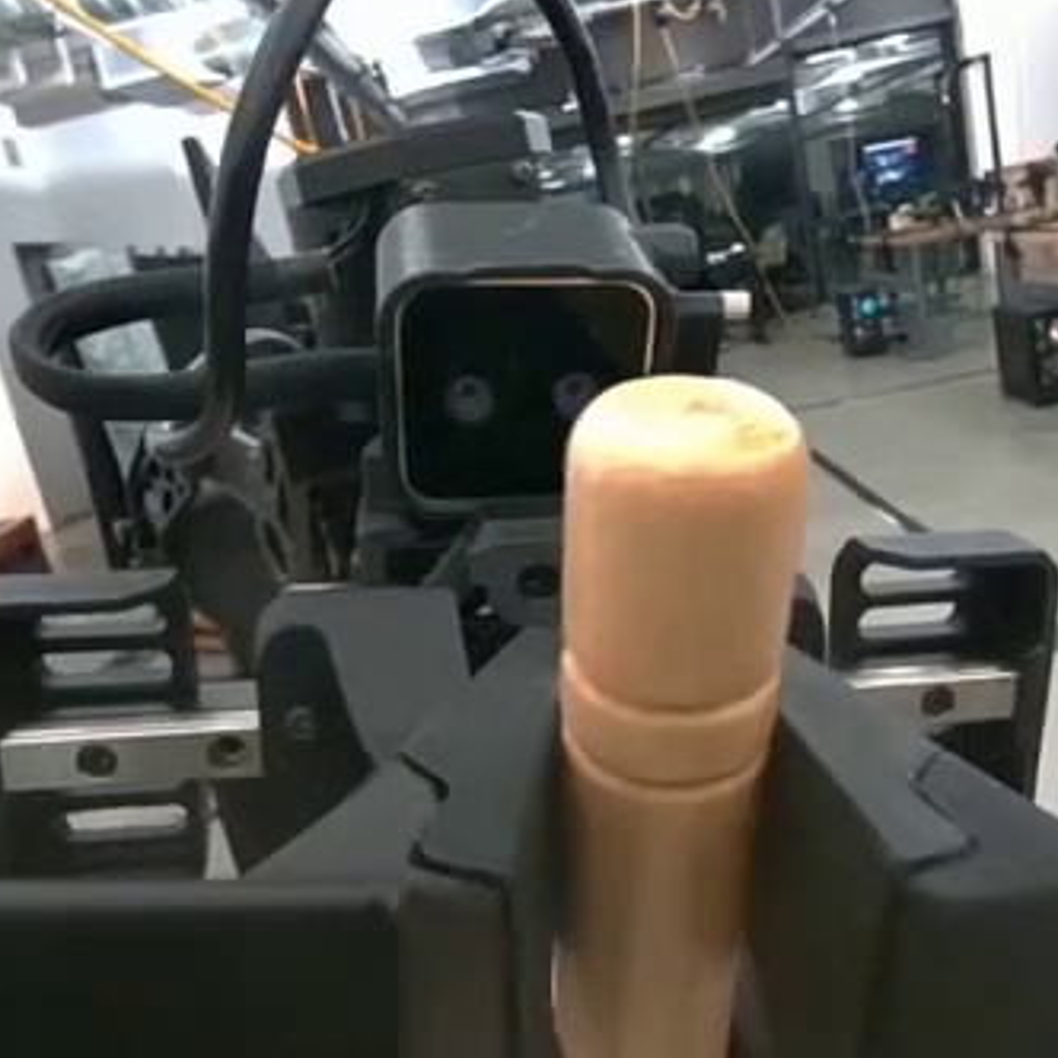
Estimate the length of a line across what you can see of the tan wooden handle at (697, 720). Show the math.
Real size ≈ 1.7 cm
Endpoints: (561, 713), (771, 724)
Apparent size = √((771 - 561)² + (724 - 713)²) = 210 px
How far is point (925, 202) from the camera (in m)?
6.298
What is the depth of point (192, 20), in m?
4.736
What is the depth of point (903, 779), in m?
0.071
